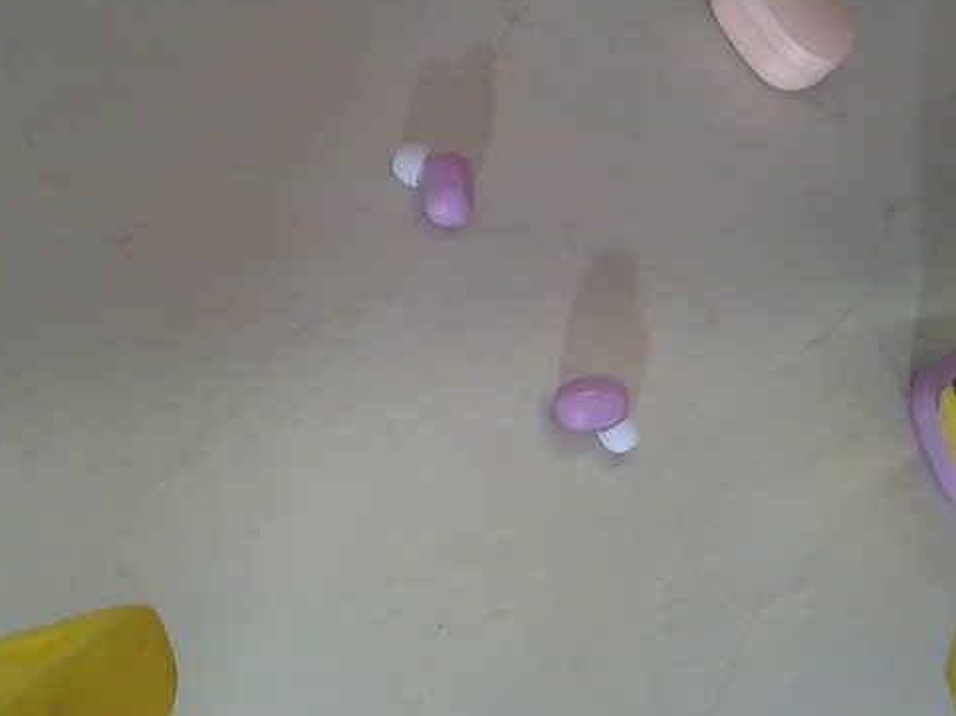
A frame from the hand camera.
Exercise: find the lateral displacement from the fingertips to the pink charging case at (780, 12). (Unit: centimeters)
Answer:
right 8.1 centimeters
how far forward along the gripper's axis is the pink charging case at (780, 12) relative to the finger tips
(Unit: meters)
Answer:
roughly 0.237 meters
